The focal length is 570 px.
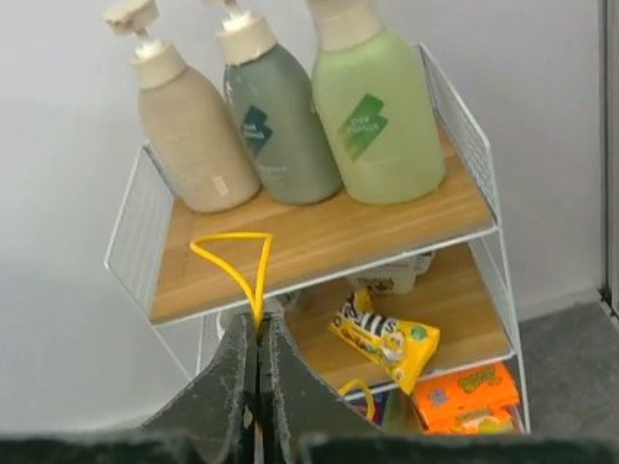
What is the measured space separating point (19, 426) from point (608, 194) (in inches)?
39.49

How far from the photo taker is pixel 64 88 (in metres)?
0.622

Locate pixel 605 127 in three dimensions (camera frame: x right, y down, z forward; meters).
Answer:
(0.349, -0.123, 0.707)

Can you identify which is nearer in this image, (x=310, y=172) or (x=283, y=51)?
(x=283, y=51)

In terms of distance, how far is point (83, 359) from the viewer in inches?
34.51

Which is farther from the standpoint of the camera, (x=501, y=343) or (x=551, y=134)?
(x=551, y=134)

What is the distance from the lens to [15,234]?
0.728 meters

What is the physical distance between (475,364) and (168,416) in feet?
1.648

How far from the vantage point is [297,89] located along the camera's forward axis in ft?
1.528

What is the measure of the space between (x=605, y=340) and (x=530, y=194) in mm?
229

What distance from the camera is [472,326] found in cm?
56.6

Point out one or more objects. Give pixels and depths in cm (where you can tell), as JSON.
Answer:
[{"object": "yellow cable", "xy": [238, 257]}, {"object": "shelf rack", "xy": [386, 222], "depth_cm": 47.5}]

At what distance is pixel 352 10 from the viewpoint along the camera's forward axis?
1.303 ft

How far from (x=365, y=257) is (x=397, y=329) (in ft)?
0.408

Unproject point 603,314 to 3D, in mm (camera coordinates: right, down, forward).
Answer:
(413, 117, 827)

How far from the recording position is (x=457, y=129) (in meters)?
0.489

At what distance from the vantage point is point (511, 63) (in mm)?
656

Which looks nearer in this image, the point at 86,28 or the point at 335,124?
the point at 335,124
